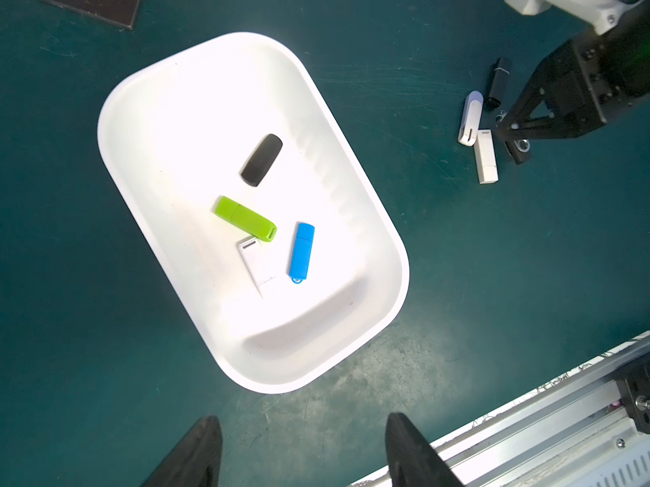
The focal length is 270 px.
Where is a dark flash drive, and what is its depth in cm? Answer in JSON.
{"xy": [259, 163], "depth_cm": 25.4}
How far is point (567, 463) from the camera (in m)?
0.289
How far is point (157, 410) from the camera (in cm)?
23.3
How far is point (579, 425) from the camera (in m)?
0.296
